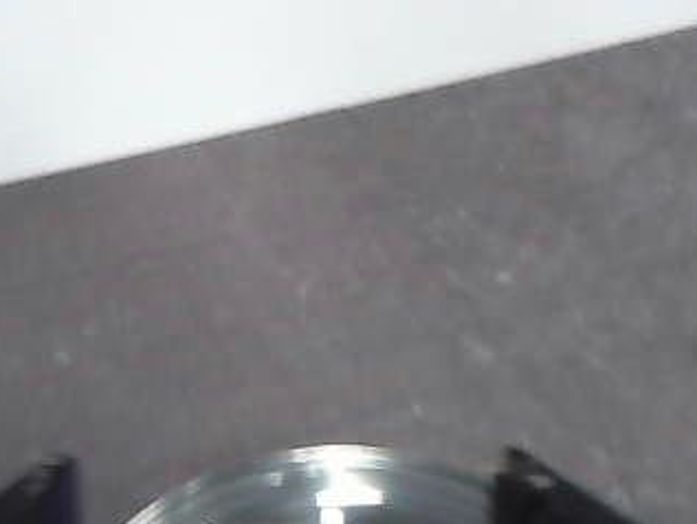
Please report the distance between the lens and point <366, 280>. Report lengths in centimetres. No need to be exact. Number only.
75

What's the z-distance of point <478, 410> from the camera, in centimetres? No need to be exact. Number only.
66

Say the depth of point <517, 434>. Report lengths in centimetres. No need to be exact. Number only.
65

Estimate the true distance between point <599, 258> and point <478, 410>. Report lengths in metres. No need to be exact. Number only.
0.20

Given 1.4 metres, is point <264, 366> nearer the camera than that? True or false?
true

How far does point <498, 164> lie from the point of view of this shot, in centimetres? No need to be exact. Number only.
89

